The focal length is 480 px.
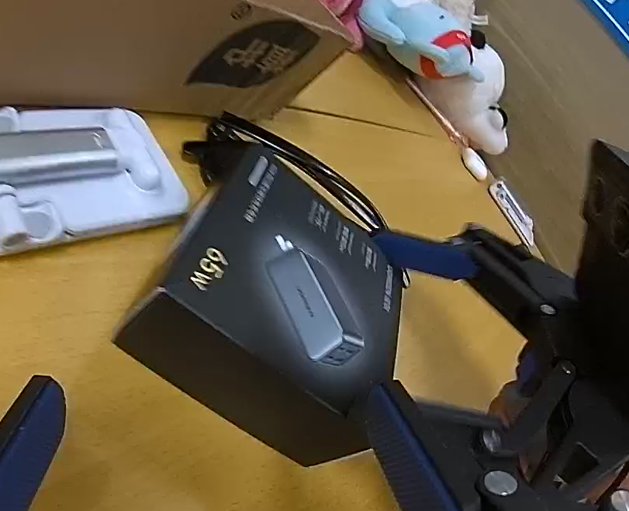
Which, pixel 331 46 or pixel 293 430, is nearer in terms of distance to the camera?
pixel 293 430

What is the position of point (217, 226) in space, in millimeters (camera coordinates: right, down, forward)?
(-34, -10, 166)

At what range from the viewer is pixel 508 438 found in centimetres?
14.7

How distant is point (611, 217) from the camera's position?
170mm

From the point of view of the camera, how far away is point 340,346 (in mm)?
173

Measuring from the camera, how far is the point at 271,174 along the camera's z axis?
0.674ft

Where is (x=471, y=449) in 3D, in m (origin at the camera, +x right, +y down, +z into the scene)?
(0.055, 0.064, 0.145)

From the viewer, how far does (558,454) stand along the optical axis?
0.463 ft

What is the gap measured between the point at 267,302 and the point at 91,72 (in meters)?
0.123

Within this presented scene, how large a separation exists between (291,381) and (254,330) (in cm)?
2.1

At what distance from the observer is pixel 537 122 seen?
0.705 metres

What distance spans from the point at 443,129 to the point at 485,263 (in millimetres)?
500

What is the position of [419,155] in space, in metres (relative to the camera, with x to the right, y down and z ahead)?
(0.120, -0.109, 0.515)

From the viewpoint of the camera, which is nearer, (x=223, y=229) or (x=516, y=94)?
(x=223, y=229)

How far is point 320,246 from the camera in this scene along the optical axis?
0.657 ft

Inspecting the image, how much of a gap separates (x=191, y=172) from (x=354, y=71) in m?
0.363

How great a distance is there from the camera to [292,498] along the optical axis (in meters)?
0.173

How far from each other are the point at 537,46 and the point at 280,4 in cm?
57.5

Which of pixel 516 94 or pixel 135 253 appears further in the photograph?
pixel 516 94

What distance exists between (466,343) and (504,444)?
0.213 meters

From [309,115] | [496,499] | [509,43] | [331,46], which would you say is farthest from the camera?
[509,43]

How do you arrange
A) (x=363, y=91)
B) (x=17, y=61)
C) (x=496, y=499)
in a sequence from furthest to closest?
(x=363, y=91), (x=17, y=61), (x=496, y=499)

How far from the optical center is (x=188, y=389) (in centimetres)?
16.3
